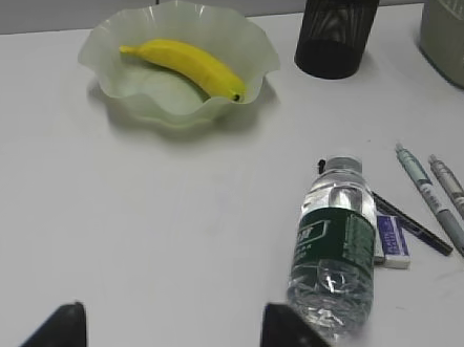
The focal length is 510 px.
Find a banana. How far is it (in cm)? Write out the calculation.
Position in the image: (183, 58)
Endpoints: (181, 73), (195, 46)
Size in the image = sqrt((195 - 181)**2 + (73 - 46)**2) = 30 px
Actual size ~ 3.4 cm
Depth = focal length * actual size / size in the image = 510 * 3.4 / 30 = 57.8 cm
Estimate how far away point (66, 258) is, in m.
0.437
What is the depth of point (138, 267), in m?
0.431
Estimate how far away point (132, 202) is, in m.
0.481
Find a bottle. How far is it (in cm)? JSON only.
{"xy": [330, 289], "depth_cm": 36.2}
